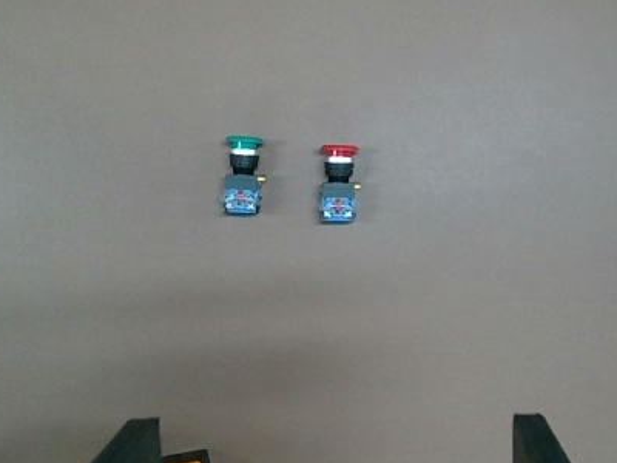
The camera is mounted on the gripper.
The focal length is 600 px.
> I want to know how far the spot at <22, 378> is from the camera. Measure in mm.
662 millimetres
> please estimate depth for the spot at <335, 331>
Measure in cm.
63.3 centimetres
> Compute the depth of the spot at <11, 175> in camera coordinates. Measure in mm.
651 millimetres
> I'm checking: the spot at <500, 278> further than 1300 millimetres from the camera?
no
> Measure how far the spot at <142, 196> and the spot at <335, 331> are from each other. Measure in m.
0.244 metres
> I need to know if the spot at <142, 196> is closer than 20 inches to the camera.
no
